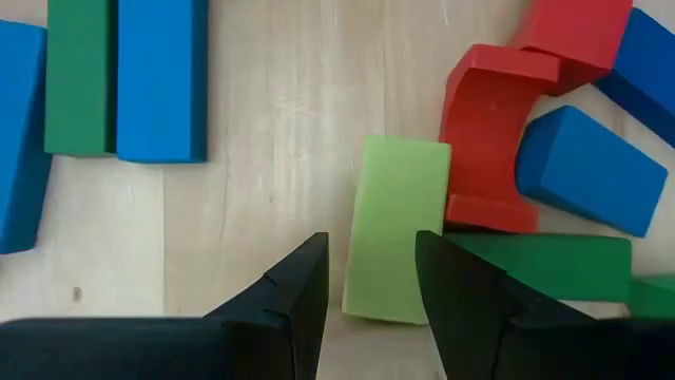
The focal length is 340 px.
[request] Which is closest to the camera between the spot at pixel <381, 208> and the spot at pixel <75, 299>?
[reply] the spot at pixel <381, 208>
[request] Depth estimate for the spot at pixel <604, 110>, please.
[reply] 5.6 inches
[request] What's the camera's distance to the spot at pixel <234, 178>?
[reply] 5.7 inches
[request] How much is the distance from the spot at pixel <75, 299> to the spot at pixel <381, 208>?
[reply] 5.3 inches
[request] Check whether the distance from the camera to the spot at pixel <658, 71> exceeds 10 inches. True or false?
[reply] false
